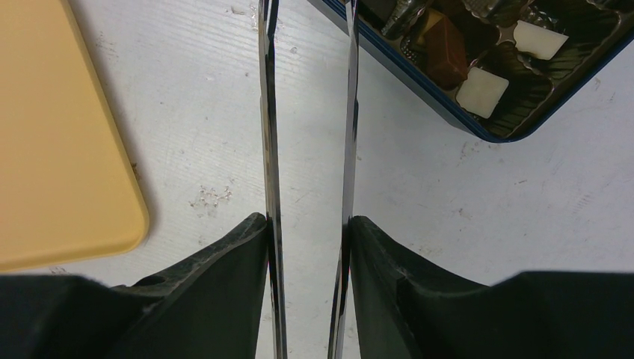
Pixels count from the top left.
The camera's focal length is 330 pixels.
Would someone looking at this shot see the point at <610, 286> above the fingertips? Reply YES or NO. NO.
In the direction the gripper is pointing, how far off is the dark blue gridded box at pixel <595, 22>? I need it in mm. 98 mm.
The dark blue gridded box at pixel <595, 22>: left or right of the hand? Right.
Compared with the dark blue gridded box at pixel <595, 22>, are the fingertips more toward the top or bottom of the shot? Bottom.
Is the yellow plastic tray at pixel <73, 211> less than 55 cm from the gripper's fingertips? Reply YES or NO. YES.
